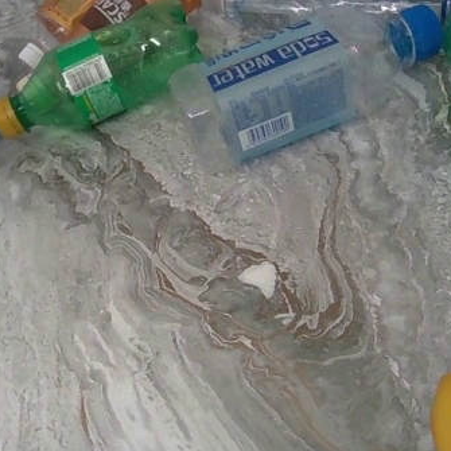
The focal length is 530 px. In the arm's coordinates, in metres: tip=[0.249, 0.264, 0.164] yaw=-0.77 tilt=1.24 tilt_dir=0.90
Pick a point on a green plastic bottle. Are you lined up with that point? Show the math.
Green plastic bottle: pixel (96, 77)
Where the gripper would land if lowered straight down: below the image
Offset right in the image ≈ -0.076 m
Offset up in the image ≈ 0.280 m
Image right, in the arm's axes = (cos(yaw), sin(yaw)) = (cos(-0.77), sin(-0.77)) = (0.718, -0.696)
Image up, in the arm's axes = (-sin(yaw), cos(yaw)) = (0.696, 0.718)
Move = offset right × image right + offset up × image up = -0.076 × (0.718, -0.696) + 0.280 × (0.696, 0.718) = (0.140, 0.254) m
Goal = tip + move = (0.249, 0.264) + (0.140, 0.254) = (0.389, 0.518) m
Distance to move = √(0.140² + 0.254²) = 0.290 m
Lined up (within 0.02 m)? 0.290 ≥ 0.02, so no
